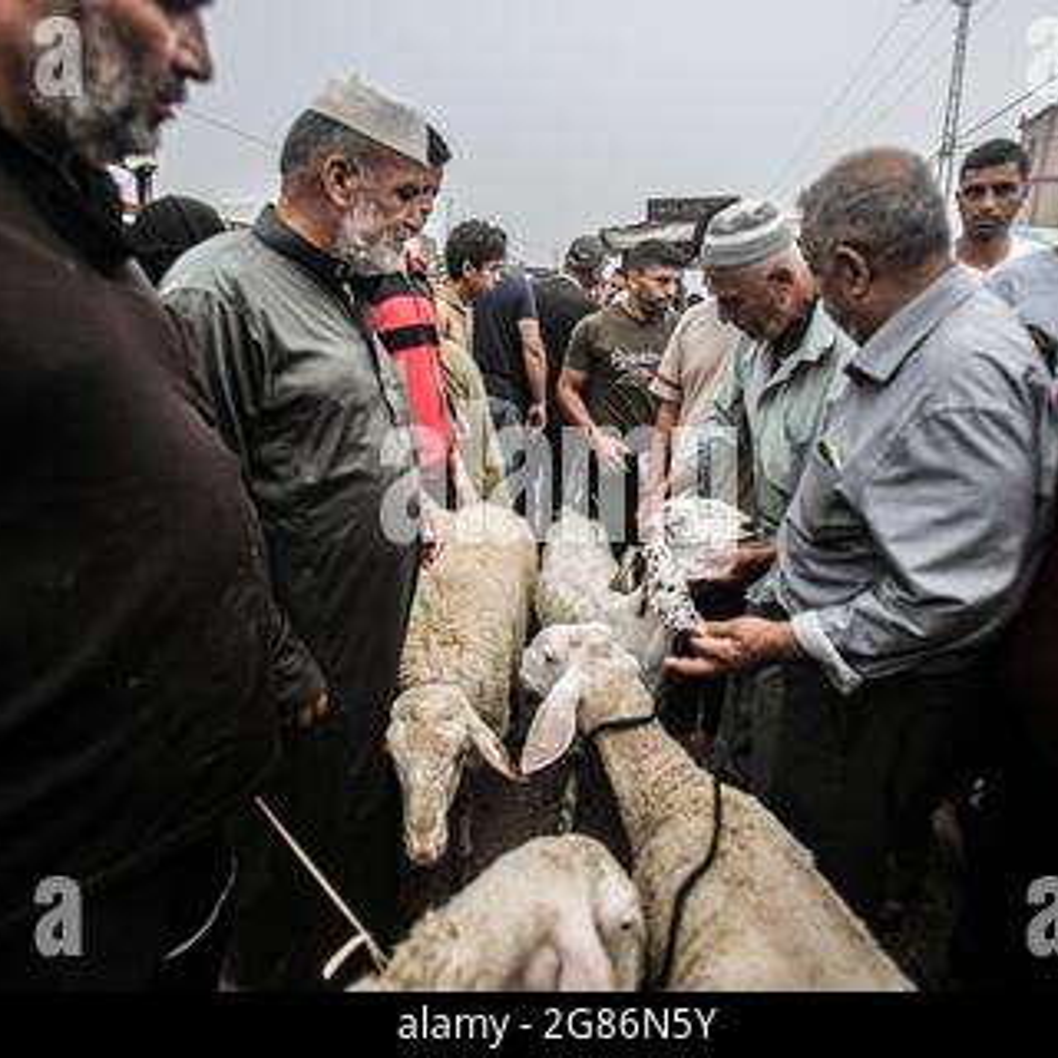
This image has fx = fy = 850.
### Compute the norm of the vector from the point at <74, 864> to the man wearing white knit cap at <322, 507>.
Approx. 0.642 m.

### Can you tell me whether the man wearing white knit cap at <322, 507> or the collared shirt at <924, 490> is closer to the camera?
The collared shirt.

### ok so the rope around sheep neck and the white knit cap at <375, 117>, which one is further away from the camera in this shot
The white knit cap.

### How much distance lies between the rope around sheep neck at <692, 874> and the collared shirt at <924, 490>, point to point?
Approx. 0.628 m.

